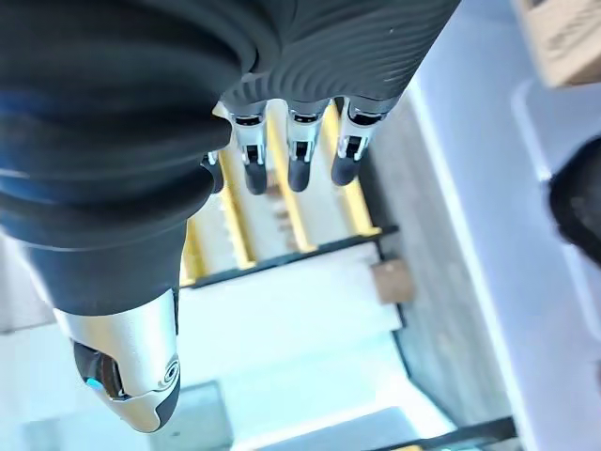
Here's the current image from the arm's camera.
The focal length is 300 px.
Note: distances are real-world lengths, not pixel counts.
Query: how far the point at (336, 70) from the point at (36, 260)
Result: Close to 0.080 m.
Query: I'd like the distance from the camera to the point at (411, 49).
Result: 0.071 m, roughly.
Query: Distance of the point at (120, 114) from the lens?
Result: Somewhere near 0.046 m.
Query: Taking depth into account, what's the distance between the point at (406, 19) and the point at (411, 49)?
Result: My estimate is 0.010 m.
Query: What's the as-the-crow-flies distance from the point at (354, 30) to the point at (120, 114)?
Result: Close to 0.050 m.
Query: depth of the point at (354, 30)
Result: That's 0.063 m.
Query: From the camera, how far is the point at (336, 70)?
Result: Somewhere near 0.075 m.
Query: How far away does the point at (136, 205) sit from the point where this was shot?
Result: 0.057 m or so.
